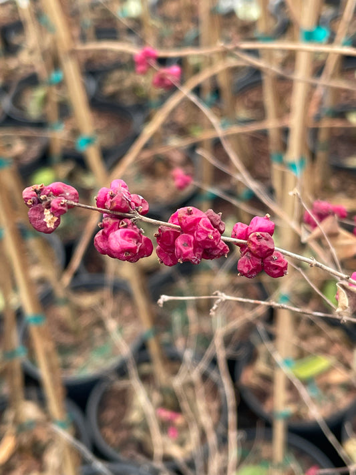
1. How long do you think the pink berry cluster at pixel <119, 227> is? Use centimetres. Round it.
2 centimeters
